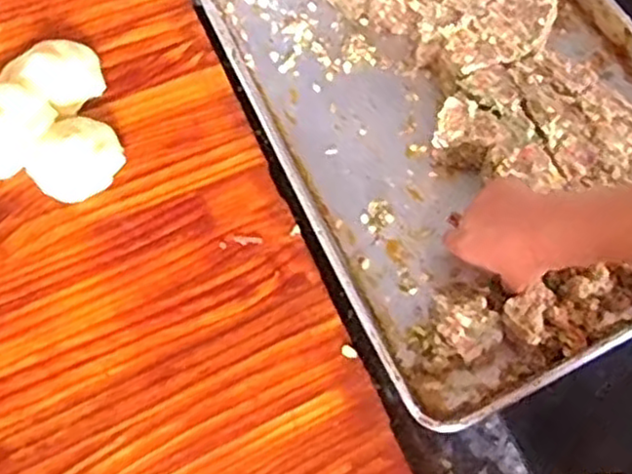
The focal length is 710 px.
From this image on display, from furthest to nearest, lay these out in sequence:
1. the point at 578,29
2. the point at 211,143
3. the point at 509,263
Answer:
the point at 578,29, the point at 211,143, the point at 509,263

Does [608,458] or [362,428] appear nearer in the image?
[362,428]

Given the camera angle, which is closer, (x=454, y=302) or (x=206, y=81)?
(x=454, y=302)

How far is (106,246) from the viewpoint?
25.57 inches

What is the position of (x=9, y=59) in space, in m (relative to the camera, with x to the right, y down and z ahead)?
(-0.304, -0.181, 0.734)

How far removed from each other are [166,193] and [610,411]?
466 mm

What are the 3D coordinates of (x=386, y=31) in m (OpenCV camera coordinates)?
(0.080, -0.231, 0.771)

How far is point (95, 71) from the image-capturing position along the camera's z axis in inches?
27.46

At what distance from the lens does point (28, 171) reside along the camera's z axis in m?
0.666

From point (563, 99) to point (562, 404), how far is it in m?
0.297

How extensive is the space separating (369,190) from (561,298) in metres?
0.205

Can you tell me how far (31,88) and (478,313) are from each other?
0.453 m

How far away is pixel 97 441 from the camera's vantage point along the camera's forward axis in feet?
1.926

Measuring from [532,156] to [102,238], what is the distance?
0.390m

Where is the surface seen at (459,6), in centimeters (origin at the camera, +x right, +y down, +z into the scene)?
(15.1, -24.3, 71.3)

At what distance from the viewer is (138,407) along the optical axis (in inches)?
23.35

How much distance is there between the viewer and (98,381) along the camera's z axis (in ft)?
1.977

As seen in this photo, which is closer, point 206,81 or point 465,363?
point 465,363

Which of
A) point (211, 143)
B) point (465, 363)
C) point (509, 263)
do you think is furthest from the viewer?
point (211, 143)

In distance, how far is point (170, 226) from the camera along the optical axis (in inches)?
25.56

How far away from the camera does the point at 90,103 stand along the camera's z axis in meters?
0.701

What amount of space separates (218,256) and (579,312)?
0.318 metres

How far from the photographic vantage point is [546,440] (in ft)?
2.300
